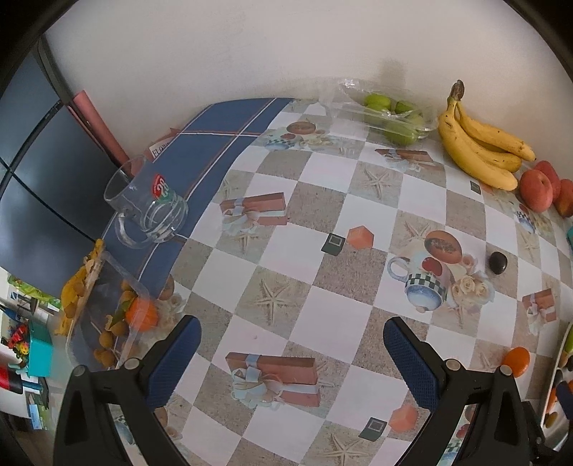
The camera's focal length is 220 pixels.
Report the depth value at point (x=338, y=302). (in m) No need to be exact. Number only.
0.21
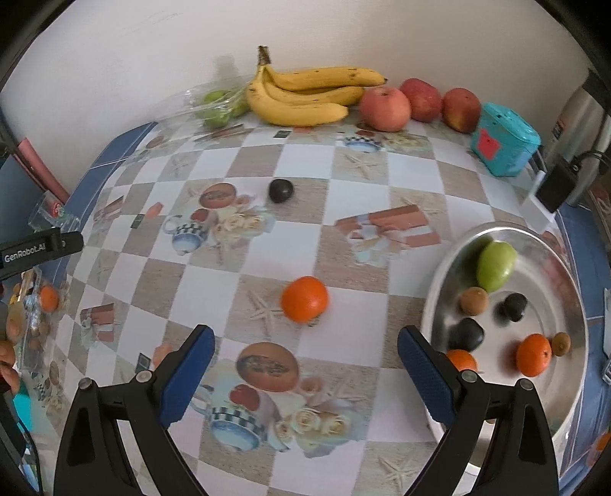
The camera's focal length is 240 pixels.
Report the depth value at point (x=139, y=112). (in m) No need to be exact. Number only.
0.42
